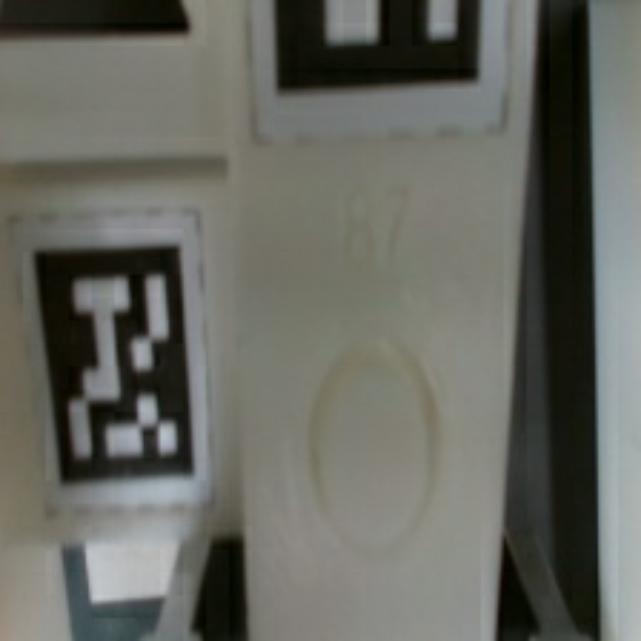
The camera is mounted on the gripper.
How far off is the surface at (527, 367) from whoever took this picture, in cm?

I'd estimate 17.7 centimeters.

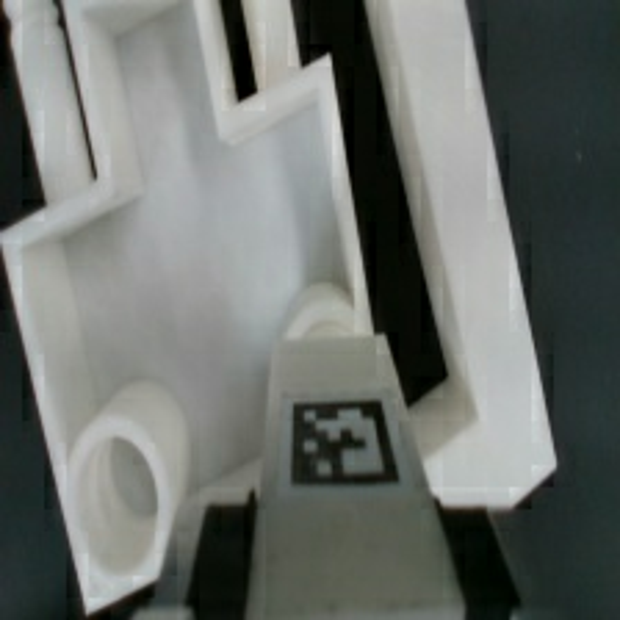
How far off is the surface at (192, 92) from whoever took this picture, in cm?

I'd estimate 15.4 centimeters.

